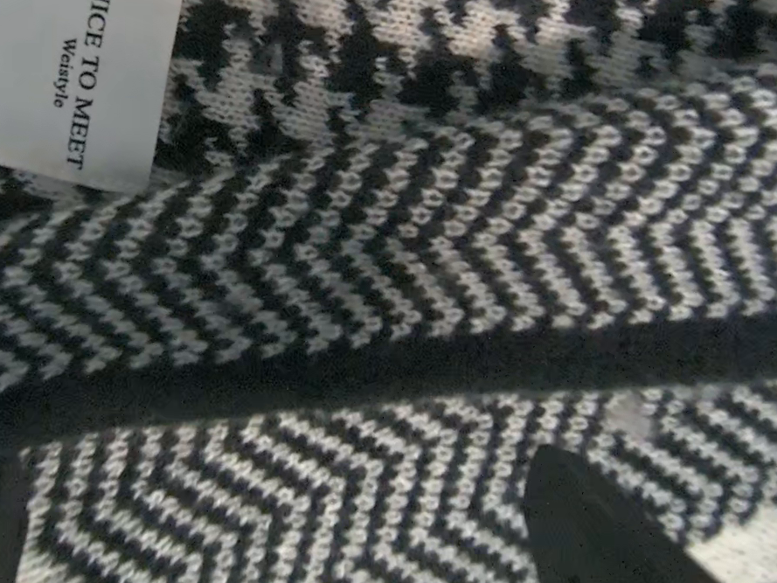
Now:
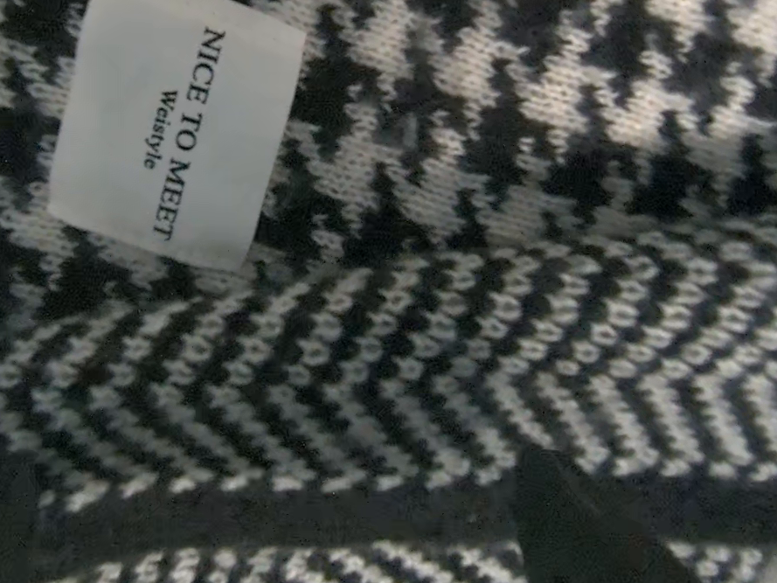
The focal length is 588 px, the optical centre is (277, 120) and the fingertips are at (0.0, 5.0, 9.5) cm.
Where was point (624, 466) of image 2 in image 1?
[478, 325]
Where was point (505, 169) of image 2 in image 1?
[365, 85]
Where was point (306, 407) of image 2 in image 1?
[188, 277]
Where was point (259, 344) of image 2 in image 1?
[144, 224]
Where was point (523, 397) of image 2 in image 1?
[379, 264]
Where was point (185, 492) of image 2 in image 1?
[98, 372]
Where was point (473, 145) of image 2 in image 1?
[335, 68]
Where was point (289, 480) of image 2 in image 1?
[186, 354]
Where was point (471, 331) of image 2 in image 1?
[323, 203]
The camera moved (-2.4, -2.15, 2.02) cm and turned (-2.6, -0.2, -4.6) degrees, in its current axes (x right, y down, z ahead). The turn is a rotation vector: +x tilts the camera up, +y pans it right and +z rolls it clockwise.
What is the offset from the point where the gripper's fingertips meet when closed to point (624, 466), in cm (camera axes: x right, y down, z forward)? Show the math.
Same point in image 1: (478, 325)
Lens distortion: small
Corrected for the turn = (478, 325) rotated by (2.6, 0.2, 4.6) degrees = (461, 311)
Disparity in x = 461 − 624 = -163 px
Pixels from centre = 461 − 277 = 184 px
Depth = (focal length × move right − pixels from centre × move ahead) / disparity = (588 × (-2.4) − 184 × 2.02) / (-163) = (-1411.2 − 371.68) / (-163) = -1782.88 / (-163) = 10.9 cm
Right of the camera ≈ 6.5 cm
Down from the camera ≈ 6.0 cm
Offset = (right, down, depth) − fingertips = (6.5, 6.0, 10.9) − (0.0, 5.0, 9.5) = (6.5, 1.0, 1.4) cm
Between the fingers? no
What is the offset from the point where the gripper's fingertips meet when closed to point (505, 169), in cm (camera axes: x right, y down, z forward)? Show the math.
Same point in image 1: (365, 85)
Lens distortion: small
Corrected for the turn = (365, 85) rotated by (2.6, 0.2, 4.6) degrees = (371, 65)
Disparity in x = 371 − 505 = -134 px
Pixels from centre = 371 − 277 = 94 px
Depth = (focal length × move right − pixels from centre × move ahead) / disparity = (588 × (-2.4) − 94 × 2.02) / (-134) = (-1411.2 − 189.88) / (-134) = -1601.08 / (-134) = 11.9 cm
Right of the camera = (x − centre x) × depth / focal length = (505 − 277) × 11.9 / 588 = 4.6 cm
Down from the camera = (y − centre y) × depth / focal length = (169 − 120) × 11.9 / 588 = 1.0 cm
Offset = (right, down, depth) − fingertips = (4.6, 1.0, 11.9) − (0.0, 5.0, 9.5) = (4.6, -4.0, 2.4) cm
Between the fingers? no
